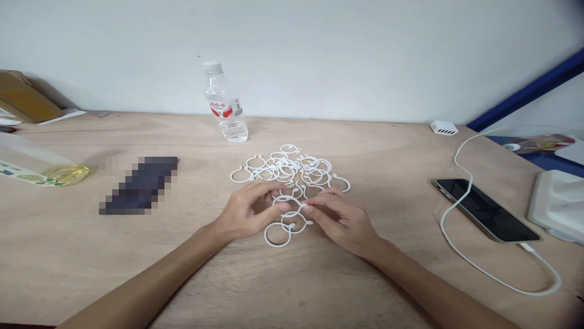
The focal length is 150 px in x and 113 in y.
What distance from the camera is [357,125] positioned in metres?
0.542

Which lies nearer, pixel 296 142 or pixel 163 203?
pixel 163 203

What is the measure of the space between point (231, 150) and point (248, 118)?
215 millimetres

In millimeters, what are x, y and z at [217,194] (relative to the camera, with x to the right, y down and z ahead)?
(-149, 79, 279)

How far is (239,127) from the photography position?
0.380 metres

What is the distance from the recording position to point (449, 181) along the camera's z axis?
36.6 cm

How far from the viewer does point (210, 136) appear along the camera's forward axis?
16.71 inches

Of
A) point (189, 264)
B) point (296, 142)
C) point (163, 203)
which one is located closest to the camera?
point (189, 264)

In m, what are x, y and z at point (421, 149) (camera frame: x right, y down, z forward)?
(0.369, -0.060, 0.457)

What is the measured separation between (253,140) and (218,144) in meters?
0.100

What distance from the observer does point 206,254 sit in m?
0.181

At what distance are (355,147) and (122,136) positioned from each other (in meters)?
0.698

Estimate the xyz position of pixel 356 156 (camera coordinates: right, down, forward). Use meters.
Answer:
(0.168, -0.030, 0.405)

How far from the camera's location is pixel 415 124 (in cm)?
57.6

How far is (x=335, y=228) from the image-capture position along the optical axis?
19.7 cm

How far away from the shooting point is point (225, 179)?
308 millimetres

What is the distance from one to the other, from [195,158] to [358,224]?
37.9 cm

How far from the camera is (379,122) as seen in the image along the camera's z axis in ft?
1.865

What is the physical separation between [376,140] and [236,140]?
424 millimetres

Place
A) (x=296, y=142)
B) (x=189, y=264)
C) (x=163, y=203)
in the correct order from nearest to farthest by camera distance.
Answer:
(x=189, y=264) → (x=163, y=203) → (x=296, y=142)

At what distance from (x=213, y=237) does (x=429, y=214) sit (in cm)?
37.6
